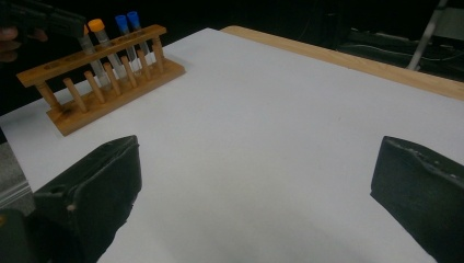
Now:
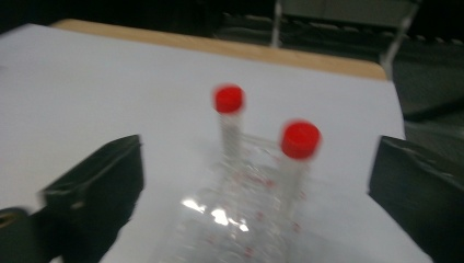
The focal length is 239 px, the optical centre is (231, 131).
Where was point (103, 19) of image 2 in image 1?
[240, 24]
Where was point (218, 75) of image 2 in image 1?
[414, 111]
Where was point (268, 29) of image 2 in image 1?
[400, 50]
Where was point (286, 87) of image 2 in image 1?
out of view
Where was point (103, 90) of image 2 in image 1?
[283, 103]
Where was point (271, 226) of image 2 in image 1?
out of view
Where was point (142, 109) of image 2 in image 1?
[330, 134]
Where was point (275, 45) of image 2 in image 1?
[412, 68]
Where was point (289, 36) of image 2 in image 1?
[430, 61]
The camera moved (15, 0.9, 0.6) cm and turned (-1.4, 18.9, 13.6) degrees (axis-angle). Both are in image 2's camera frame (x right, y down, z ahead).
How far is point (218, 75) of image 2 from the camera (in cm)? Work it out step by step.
Match in image 1: (414, 111)
Lens distortion: small
Corrected for the turn = (414, 111) rotated by (1.4, -18.9, -13.6) degrees = (304, 81)
Shift in x = 304 − 218 = 86 px
Pixels from centre = 304 − 231 = 73 px
Depth = (focal length × move right − pixels from centre × move ahead) ÷ shift = (239 × 15 − 73 × 0.6) ÷ 86 = (3585 − 43.8) ÷ 86 = 3541.2 ÷ 86 = 41.2 cm
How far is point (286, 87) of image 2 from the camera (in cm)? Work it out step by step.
Match in image 1: out of view, so can't triangulate
Estimated depth ≈ 37.3 cm
